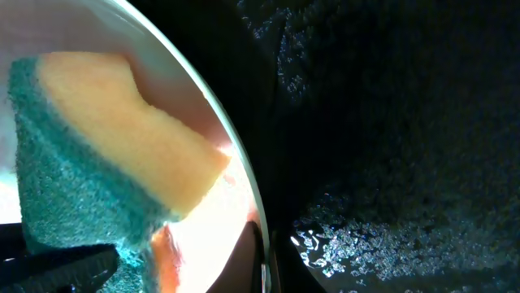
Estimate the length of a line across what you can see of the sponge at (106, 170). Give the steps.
True size ~ 5.4 cm
Opposite edges: (15, 118), (184, 216)
Apparent size = sqrt((184 - 15)**2 + (216 - 118)**2) = 195 px
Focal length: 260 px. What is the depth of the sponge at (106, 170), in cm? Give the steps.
Depth = focal length * true size / apparent size = 260 * 5.4 / 195 = 7.2 cm
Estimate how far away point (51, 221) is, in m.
0.079
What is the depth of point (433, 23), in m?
0.067
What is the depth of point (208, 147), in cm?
8.8
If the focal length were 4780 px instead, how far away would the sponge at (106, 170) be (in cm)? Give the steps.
Depth = focal length * true size / apparent size = 4780 * 5.4 / 195 = 132.4 cm
